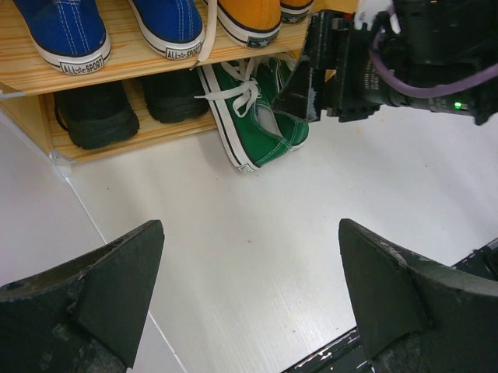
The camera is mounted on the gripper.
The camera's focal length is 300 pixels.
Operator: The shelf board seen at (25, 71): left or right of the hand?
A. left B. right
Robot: A
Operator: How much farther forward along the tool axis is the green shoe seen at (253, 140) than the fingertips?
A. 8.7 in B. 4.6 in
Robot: A
